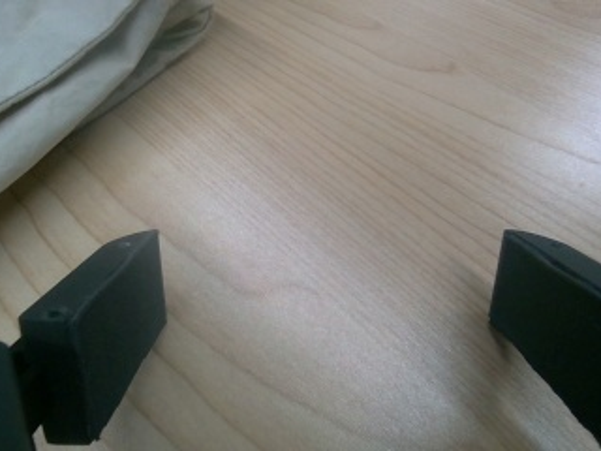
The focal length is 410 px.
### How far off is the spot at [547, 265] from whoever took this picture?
It's 7.2 centimeters away.

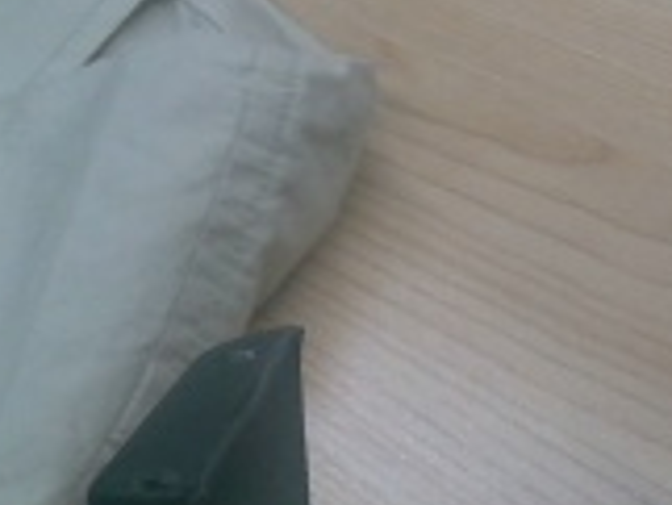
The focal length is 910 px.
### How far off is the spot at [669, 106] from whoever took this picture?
It's 16.7 centimeters away.

